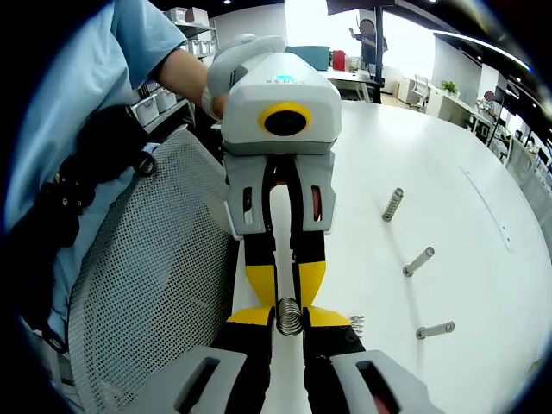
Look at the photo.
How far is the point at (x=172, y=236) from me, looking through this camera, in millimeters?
196 mm
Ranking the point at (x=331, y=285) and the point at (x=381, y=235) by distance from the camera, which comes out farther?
The point at (x=381, y=235)
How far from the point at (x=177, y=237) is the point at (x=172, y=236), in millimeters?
6 mm
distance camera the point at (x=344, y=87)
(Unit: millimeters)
2178 mm
